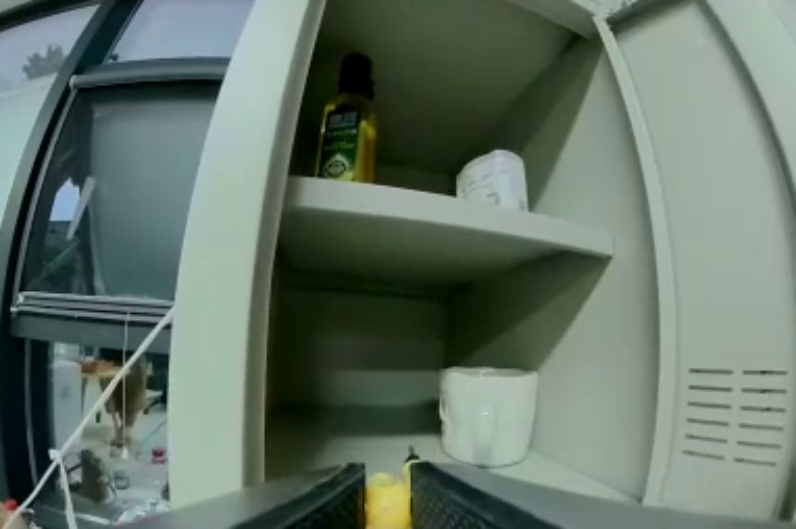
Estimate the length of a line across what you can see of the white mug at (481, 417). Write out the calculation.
Real size ≈ 9.2 cm
Endpoints: (440, 417), (534, 417)
Size in pixels = 534 - 440 = 94 px
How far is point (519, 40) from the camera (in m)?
0.26
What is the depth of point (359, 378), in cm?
53.9
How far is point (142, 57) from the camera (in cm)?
87.3
